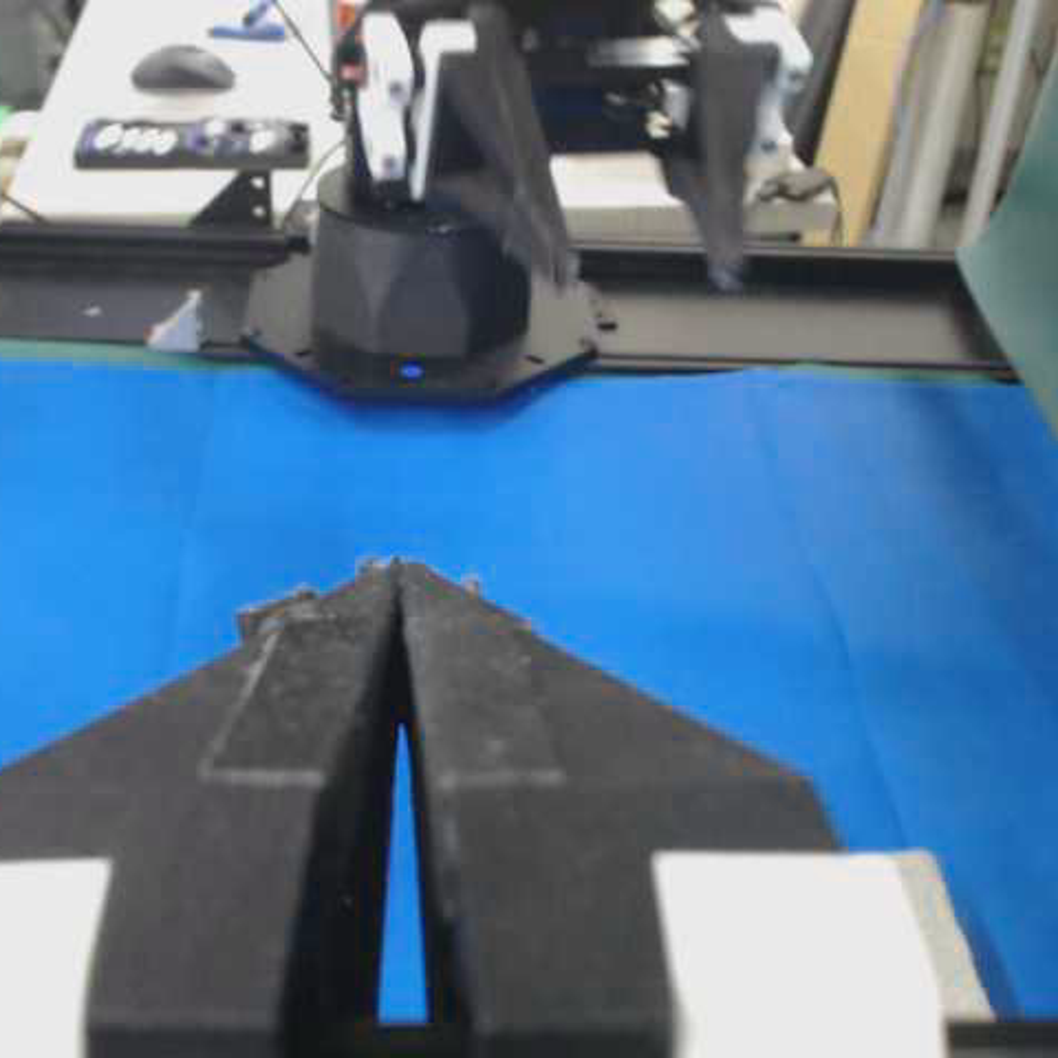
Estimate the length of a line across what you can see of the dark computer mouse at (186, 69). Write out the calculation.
True size ≈ 9.2 cm
Edges: (133, 69), (230, 69)
Apparent size = 230 - 133 = 97 px
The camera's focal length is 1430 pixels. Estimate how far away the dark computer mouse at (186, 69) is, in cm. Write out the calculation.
Depth = focal length · true size / apparent size = 1430 · 9.2 / 97 = 135.6 cm
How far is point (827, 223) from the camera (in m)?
1.153
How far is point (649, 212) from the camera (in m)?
1.118
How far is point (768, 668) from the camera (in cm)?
59.3
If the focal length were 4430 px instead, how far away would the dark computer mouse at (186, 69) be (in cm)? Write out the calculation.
Depth = focal length · true size / apparent size = 4430 · 9.2 / 97 = 420.2 cm
